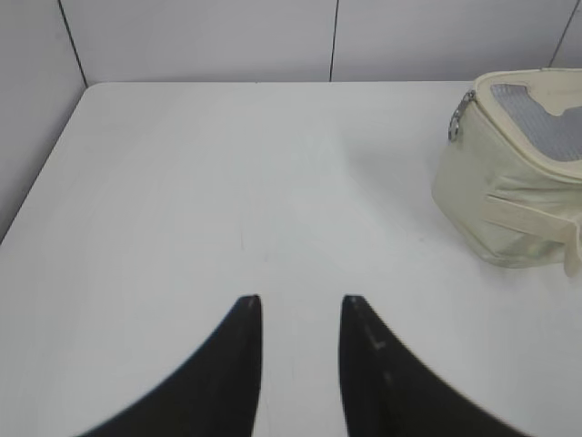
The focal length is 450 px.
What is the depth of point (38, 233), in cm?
48.5
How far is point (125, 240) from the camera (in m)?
0.477
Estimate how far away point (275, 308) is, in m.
0.417
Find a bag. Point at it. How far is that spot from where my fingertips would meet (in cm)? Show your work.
Where the fingertips would meet: pixel (301, 336), depth: about 12.0 cm
Bag: pixel (510, 192), depth: about 40.0 cm
Ahead = object depth - fingertip depth = 40.0 - 12.0 = 28.0 cm
Right of the fingertips: about 19.2 cm
Down from the fingertips: about -4.5 cm
Distance = sqrt(ahead^2 + right^2 + down^2) = sqrt(28.0^2 + 19.2^2 + (-4.5)^2) = 34.2 cm
